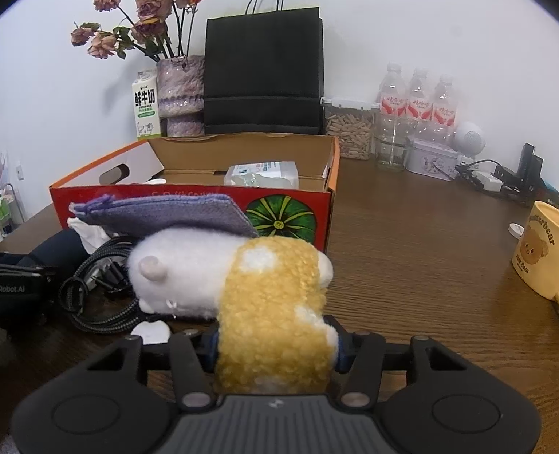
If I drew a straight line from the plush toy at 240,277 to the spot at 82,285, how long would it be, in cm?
15.2 centimetres

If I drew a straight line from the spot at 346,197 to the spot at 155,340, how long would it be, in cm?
30.1 centimetres

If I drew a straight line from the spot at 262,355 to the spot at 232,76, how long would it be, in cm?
57.6 centimetres

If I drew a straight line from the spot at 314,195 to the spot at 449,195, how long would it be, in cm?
34.9 centimetres

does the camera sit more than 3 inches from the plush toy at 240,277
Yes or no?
Yes

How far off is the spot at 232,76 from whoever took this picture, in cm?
51.6 centimetres

